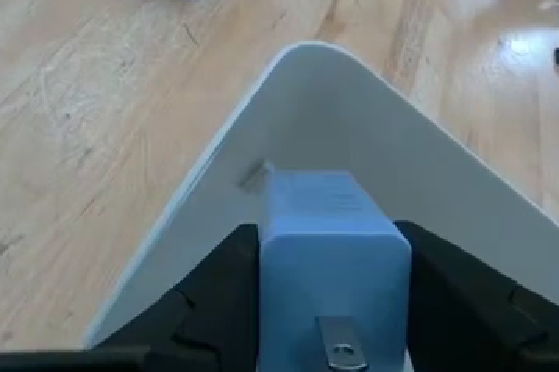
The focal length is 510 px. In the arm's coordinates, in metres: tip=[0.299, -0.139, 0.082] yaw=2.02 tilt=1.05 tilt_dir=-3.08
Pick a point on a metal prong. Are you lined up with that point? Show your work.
Metal prong: at (339, 350)
Spot straight below the gripper: (324, 240)
Offset right in the picture ≈ -0.007 m, ignoring height (the point only appears right of the landing spot because of the viewpoint)
Offset up in the picture ≈ -0.026 m
Picture right, in the arm's axes = (cos(yaw), sin(yaw)) = (cos(2.02), sin(2.02)) = (-0.434, 0.901)
Picture up, in the arm's axes = (-sin(yaw), cos(yaw)) = (-0.901, -0.434)
Move = offset right × picture right + offset up × picture up = -0.007 × (-0.434, 0.901) + (-0.026) × (-0.901, -0.434) = (0.026, 0.005) m
Target = tip + move = (0.299, -0.139) + (0.026, 0.005) = (0.325, -0.134) m
Length of the move = √(0.026² + 0.005²) = 0.026 m
Lined up (within 0.02 m)? 0.026 ≥ 0.02, so no
